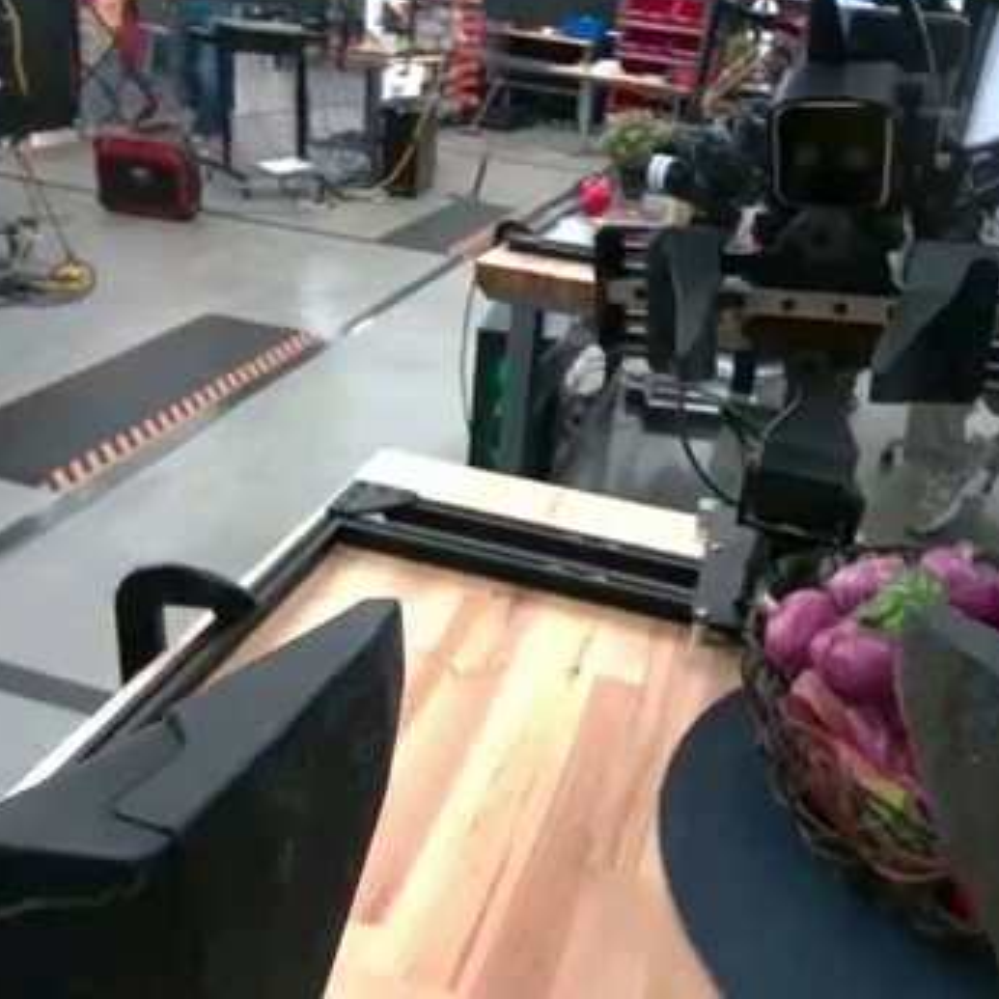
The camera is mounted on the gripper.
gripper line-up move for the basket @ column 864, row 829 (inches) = 5.2 to the right, 10.9 down
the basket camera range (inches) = 19.0
